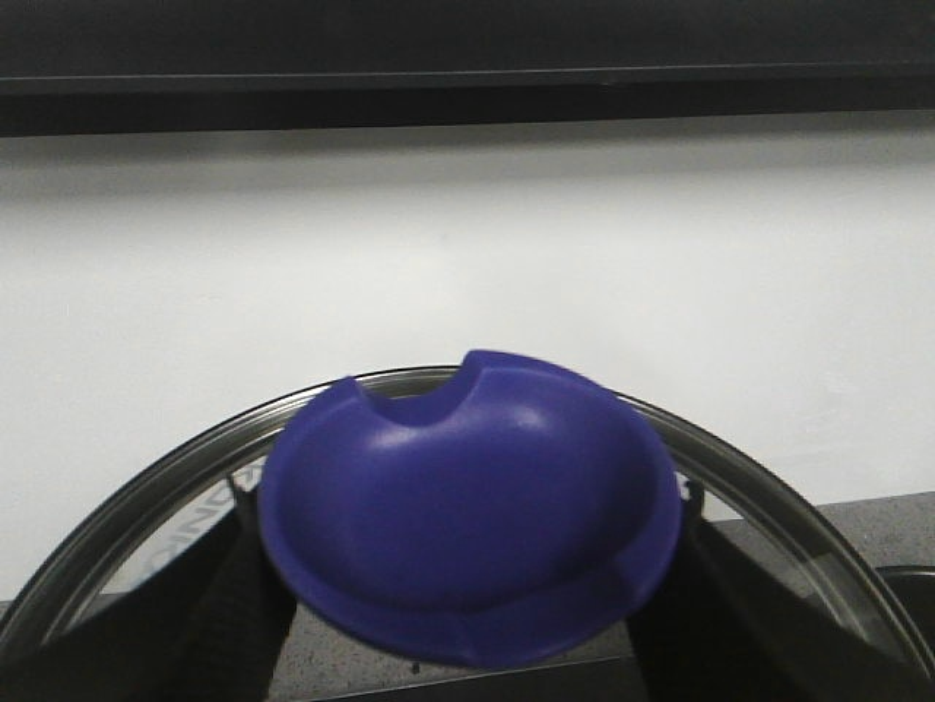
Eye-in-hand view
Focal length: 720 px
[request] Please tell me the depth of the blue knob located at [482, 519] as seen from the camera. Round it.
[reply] 0.11 m
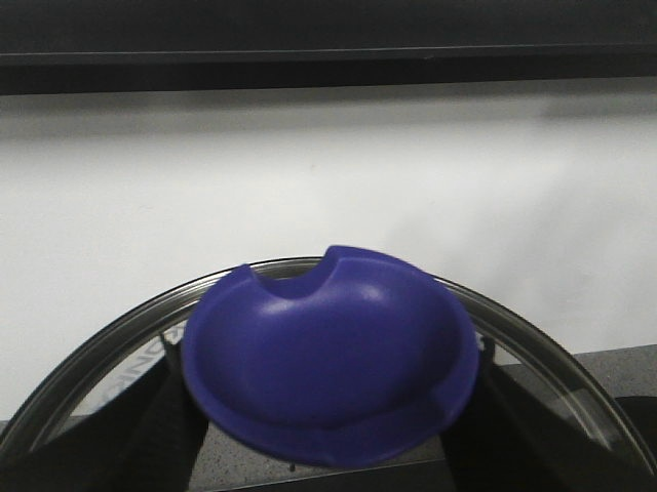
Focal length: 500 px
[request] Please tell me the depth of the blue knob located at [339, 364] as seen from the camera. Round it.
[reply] 0.11 m
